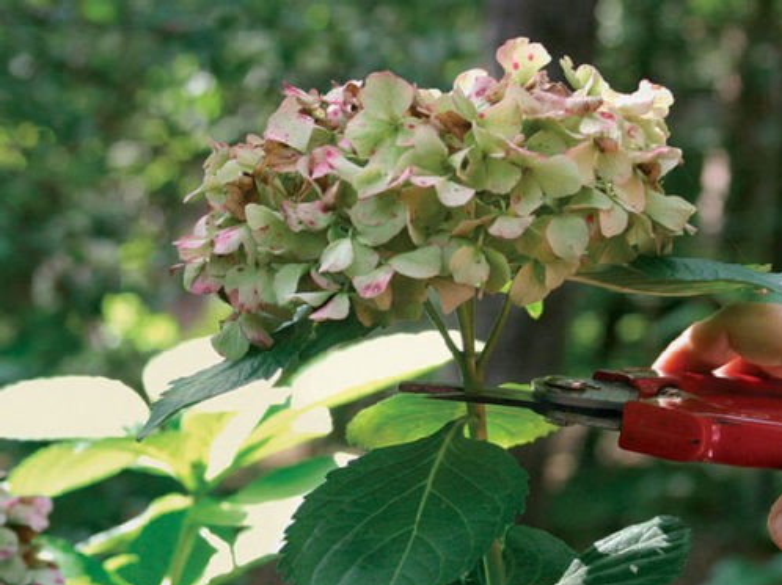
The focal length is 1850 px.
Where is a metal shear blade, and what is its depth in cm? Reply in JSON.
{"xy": [536, 400], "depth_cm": 71.9}
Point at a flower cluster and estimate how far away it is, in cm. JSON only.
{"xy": [431, 193], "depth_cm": 63.3}
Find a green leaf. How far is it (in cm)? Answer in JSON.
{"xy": [399, 529], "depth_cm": 64.5}
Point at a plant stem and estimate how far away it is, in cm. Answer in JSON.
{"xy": [482, 433], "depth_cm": 72.9}
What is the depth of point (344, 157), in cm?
63.8
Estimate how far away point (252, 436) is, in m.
0.897
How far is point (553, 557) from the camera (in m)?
0.766
